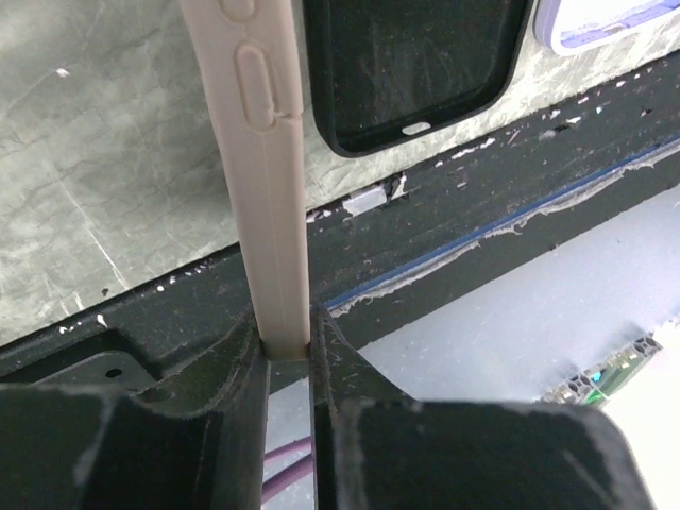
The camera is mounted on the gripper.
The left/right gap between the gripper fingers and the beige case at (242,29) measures 0.2 cm left.
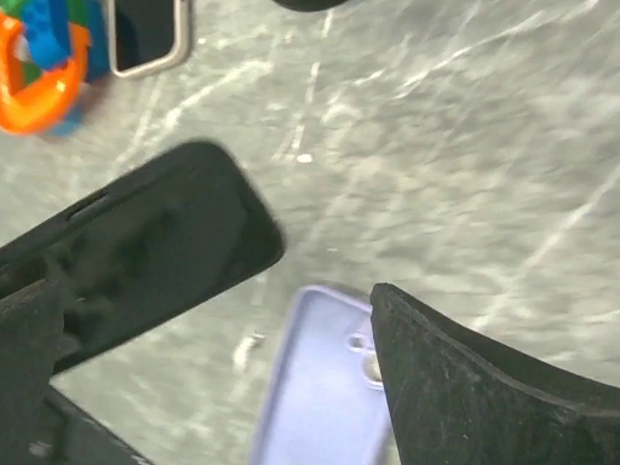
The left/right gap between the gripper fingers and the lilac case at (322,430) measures 5.9 cm right.
